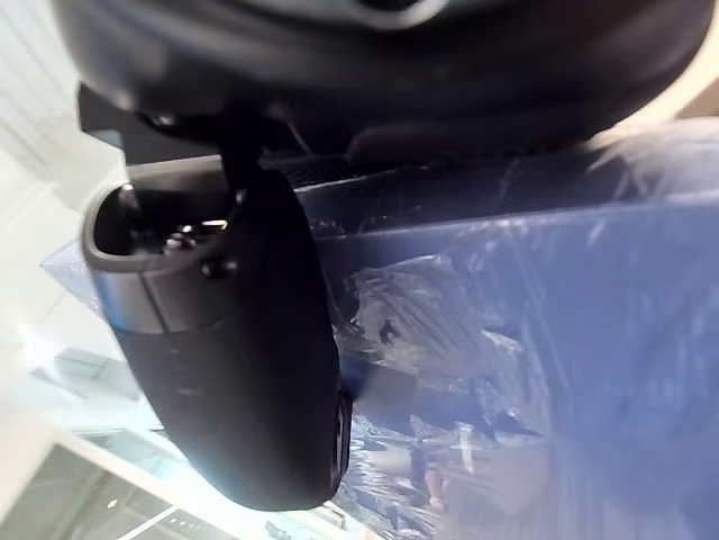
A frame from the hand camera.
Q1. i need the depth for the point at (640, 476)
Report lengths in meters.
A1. around 0.081 m

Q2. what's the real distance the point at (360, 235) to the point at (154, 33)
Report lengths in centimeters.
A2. around 4.4 cm

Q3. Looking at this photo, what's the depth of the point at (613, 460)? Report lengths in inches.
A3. around 3.2 in

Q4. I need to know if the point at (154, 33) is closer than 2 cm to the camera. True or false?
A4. false

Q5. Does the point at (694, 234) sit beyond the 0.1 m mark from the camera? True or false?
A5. false

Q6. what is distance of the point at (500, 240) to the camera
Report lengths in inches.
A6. around 2.4 in

